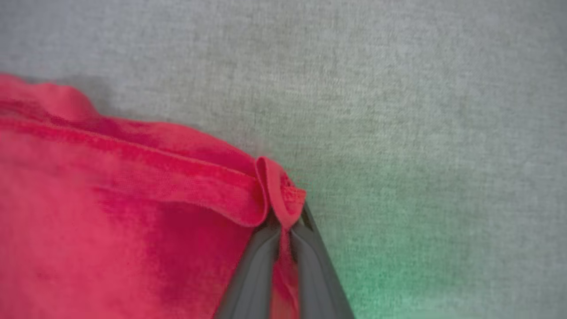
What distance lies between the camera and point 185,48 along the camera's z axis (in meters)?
0.094

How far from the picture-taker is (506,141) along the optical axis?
9.5 centimetres

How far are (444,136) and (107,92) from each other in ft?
0.489

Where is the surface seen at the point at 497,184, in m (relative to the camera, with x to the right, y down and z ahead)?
(0.097, 0.012, 0.094)

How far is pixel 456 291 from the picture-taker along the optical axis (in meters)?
0.092

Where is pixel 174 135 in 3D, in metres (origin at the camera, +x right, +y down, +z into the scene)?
(-0.044, -0.009, 0.088)

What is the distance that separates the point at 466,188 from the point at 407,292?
0.052m

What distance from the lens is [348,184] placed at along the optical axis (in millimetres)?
91

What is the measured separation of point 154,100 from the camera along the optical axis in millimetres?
94

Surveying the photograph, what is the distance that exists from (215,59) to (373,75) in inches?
2.75

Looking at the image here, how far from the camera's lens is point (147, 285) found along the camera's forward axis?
85 millimetres

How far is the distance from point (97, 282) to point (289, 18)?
13.7 centimetres

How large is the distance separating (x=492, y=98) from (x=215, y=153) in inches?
4.98

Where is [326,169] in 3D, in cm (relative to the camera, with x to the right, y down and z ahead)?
(1.8, 0.4, 9.1)

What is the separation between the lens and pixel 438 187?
0.092 m

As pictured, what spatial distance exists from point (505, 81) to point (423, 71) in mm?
42

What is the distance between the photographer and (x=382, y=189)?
91 mm

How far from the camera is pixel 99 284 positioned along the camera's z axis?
0.277 feet
